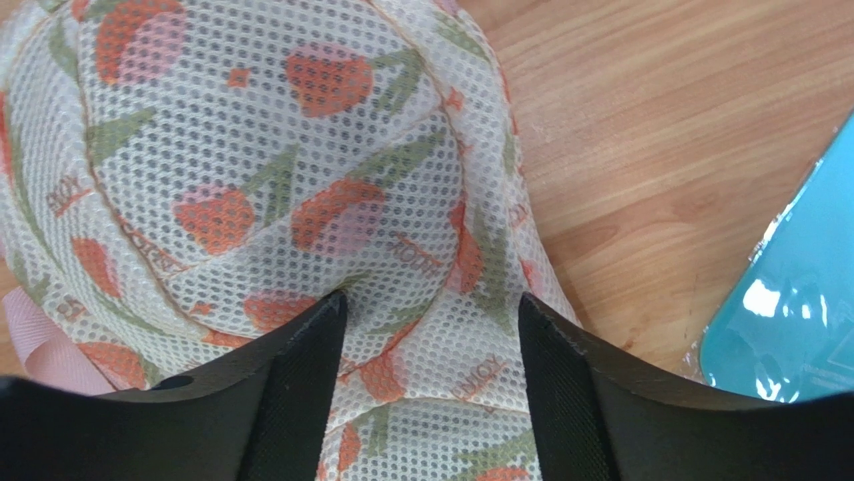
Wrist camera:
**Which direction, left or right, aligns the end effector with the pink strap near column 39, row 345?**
left

